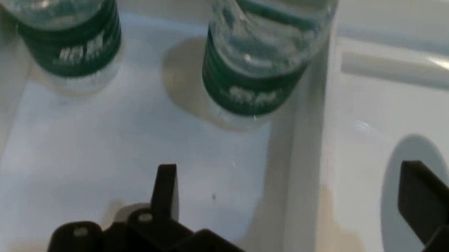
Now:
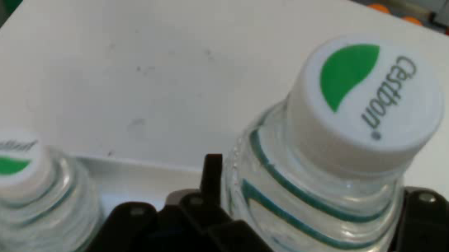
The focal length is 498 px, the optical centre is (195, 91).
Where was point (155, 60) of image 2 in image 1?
out of view
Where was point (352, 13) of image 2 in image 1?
out of view
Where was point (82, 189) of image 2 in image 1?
out of view
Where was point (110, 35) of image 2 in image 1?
out of view
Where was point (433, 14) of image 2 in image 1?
out of view
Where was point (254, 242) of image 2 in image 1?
on the gripper
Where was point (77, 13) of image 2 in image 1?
out of view
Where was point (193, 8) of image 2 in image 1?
out of view
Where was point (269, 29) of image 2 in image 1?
out of view
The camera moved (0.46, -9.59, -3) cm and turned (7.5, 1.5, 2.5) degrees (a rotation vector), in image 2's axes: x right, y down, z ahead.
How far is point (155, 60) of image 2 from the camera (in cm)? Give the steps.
In image 1: out of view, so can't triangulate
Depth by eye ≈ 49.4 cm
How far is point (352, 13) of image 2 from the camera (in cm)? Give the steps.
In image 1: out of view, so can't triangulate
Depth by eye ≈ 54.0 cm
